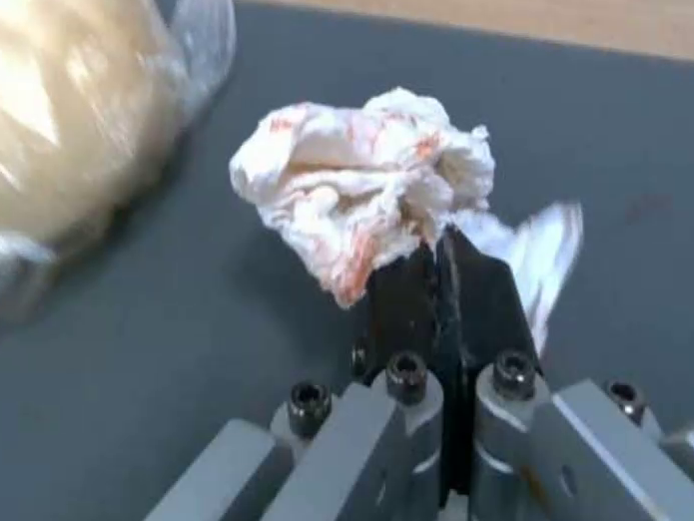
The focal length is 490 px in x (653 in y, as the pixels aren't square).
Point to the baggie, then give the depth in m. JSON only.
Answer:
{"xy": [17, 122], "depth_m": 0.113}

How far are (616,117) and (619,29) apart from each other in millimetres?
49

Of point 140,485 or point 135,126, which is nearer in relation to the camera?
point 140,485

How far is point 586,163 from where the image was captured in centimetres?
14.4

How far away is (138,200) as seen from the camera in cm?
14.8

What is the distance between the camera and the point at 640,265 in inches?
4.82

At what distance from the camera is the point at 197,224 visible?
142 mm

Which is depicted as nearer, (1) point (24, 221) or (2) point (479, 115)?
(1) point (24, 221)

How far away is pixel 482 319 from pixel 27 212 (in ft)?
0.349

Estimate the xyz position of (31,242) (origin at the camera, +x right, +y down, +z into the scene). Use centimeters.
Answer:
(-7.6, -0.3, 12.3)

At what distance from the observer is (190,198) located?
5.80 inches

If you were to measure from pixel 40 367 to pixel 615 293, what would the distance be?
141 millimetres

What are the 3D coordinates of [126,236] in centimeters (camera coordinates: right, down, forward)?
(-6.2, -0.5, 14.1)

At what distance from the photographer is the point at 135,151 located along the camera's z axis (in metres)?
0.133

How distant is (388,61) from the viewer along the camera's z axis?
7.04 inches

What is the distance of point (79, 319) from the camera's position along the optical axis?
12.7 cm

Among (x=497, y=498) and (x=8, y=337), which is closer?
(x=497, y=498)

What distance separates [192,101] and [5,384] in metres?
0.085
